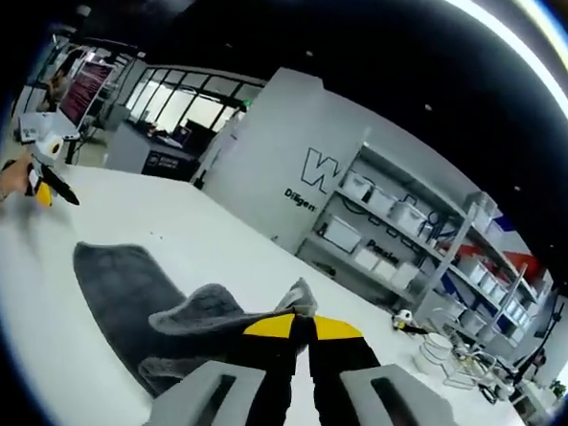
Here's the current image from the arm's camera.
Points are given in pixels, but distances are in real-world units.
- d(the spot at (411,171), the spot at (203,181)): 2.74 meters
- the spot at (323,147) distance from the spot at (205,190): 1.81 meters
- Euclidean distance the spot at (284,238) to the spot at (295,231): 0.19 meters
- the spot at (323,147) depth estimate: 2.62 meters
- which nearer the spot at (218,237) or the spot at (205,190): the spot at (218,237)
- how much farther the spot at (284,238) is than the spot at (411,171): 0.95 meters
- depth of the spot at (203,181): 2.85 meters
